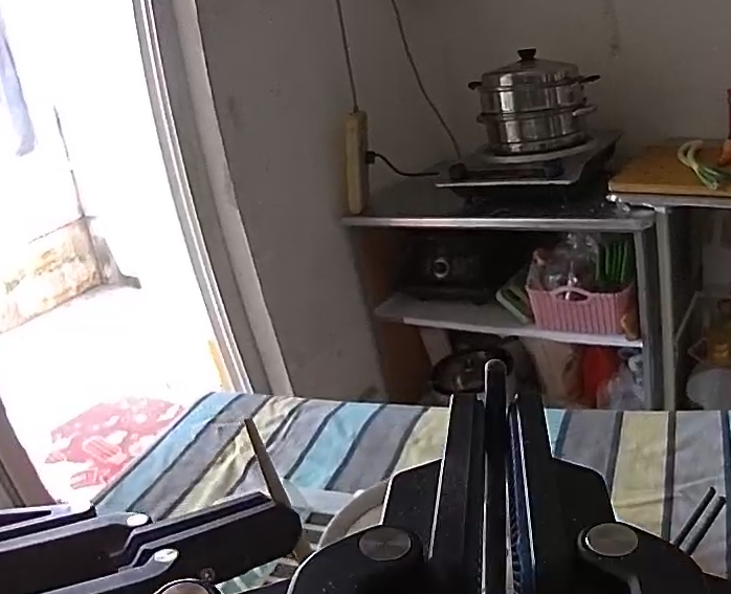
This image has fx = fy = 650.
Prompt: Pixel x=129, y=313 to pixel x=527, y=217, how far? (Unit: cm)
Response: approx 258.3 cm

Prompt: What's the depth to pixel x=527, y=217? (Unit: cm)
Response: I'd say 121.8 cm.

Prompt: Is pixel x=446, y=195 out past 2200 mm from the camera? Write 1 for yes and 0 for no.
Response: 0

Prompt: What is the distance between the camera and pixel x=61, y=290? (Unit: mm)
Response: Around 3652 mm.

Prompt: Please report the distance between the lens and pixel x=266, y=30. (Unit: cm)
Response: Estimated at 129.8 cm.

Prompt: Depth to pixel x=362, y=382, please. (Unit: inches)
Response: I'd estimate 65.8 in.

